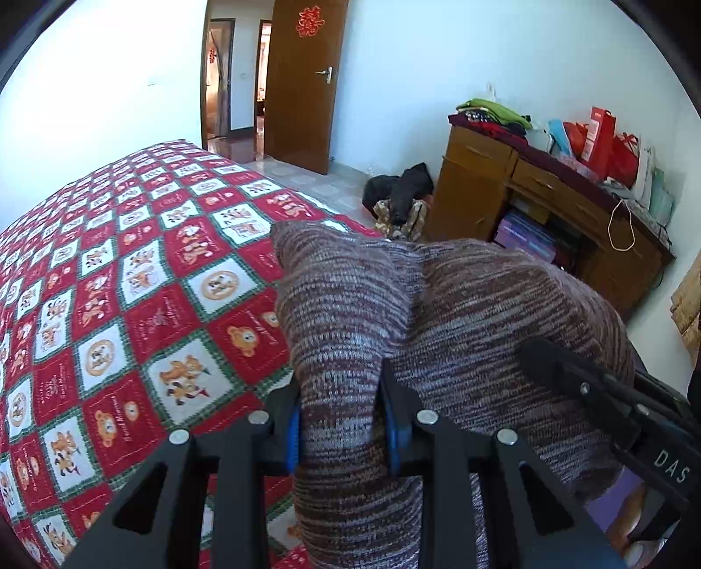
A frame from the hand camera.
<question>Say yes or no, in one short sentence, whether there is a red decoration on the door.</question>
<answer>Yes, there is a red decoration on the door.</answer>
<question>What is the distance between the camera and the bed @ (132, 272) in cm? Number only.</question>
<answer>32.3</answer>
<question>distance camera the spot at pixel (355, 506)
Answer in cm. Number only.</question>
<answer>7.3</answer>
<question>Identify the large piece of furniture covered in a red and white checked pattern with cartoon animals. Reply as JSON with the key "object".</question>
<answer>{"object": "bed"}</answer>
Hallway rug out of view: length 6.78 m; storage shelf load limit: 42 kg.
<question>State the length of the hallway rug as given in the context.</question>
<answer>6.78 m</answer>
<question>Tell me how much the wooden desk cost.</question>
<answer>Can't tell from the photo.</answer>
